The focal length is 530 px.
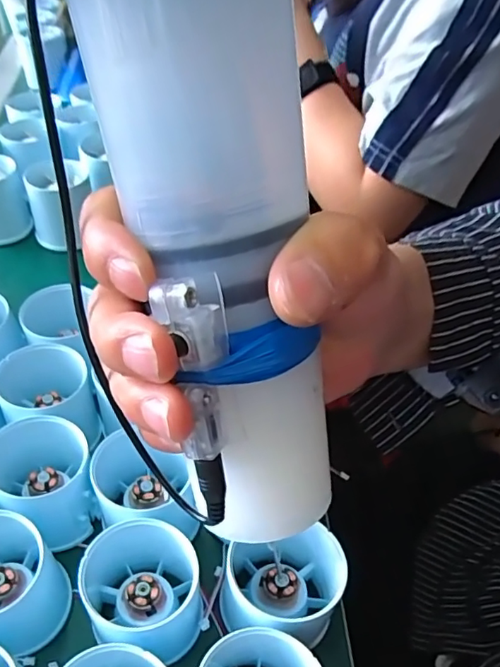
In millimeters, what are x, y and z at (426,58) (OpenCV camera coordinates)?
(134, -205, 500)

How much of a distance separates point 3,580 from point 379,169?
450 mm

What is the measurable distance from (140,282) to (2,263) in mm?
481

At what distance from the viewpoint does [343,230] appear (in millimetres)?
154

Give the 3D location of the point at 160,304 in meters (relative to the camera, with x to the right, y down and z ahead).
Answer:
(-0.025, -0.006, 0.146)

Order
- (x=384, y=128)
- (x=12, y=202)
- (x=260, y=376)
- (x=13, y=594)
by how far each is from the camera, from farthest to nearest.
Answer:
(x=384, y=128) > (x=12, y=202) > (x=13, y=594) > (x=260, y=376)

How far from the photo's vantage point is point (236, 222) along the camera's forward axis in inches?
5.81

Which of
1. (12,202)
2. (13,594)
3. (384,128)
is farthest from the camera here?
(384,128)

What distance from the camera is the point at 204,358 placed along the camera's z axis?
148mm

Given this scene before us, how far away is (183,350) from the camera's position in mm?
149

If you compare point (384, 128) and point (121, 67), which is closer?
point (121, 67)

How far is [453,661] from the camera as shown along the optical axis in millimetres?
394

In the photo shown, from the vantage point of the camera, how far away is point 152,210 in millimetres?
150

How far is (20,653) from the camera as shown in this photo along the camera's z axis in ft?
0.70

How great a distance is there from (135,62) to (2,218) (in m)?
0.38

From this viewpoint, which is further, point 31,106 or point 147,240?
point 31,106

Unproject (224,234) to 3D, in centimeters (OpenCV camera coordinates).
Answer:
(-0.8, -2.3, 14.8)

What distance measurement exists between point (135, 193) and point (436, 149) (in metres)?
0.42

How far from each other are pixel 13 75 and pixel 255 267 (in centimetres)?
78.0

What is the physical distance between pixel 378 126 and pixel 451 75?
61 millimetres

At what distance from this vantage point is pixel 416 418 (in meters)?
0.36

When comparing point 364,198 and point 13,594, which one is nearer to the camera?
point 13,594

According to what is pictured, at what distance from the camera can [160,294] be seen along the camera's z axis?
0.15m
